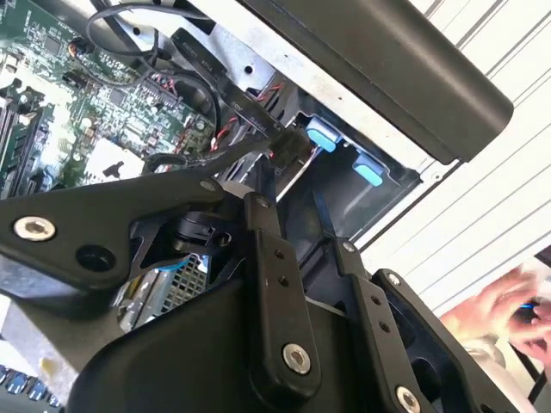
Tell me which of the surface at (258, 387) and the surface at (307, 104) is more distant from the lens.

the surface at (307, 104)

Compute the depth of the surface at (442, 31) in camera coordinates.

approx. 27 centimeters

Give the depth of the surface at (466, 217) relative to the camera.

approx. 37 centimeters

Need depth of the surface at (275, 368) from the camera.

approx. 6 centimeters

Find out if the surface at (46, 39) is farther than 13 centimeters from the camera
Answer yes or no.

yes

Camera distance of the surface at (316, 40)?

approx. 13 centimeters

